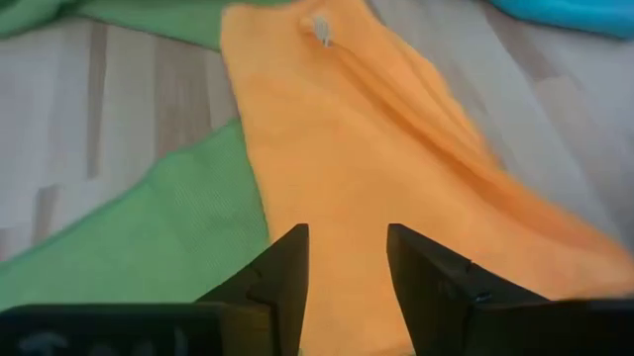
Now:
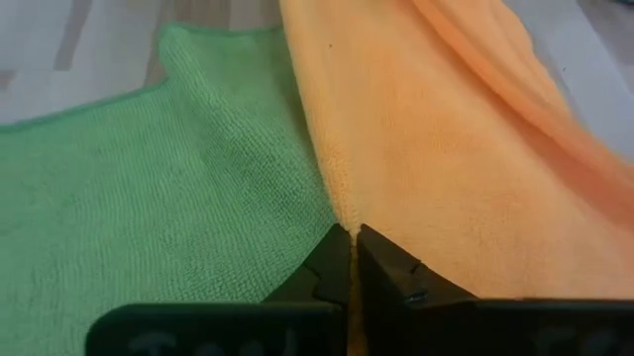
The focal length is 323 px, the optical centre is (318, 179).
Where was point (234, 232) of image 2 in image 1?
hidden
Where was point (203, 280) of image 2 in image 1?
hidden
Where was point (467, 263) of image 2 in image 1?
hidden
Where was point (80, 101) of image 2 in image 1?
[108, 202]
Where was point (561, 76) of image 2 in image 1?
[480, 103]
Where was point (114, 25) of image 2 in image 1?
[119, 132]
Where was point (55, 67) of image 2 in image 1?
[88, 177]
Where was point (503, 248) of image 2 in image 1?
hidden
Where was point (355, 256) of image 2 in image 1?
on the gripper
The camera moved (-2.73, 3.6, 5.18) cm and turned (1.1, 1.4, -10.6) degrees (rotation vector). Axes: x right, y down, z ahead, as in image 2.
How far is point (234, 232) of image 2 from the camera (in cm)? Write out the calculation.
Match in image 1: hidden, so can't triangulate
Depth ≈ 13.8 cm
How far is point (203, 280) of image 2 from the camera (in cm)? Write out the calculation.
Match in image 1: hidden, so can't triangulate
Depth ≈ 13.1 cm
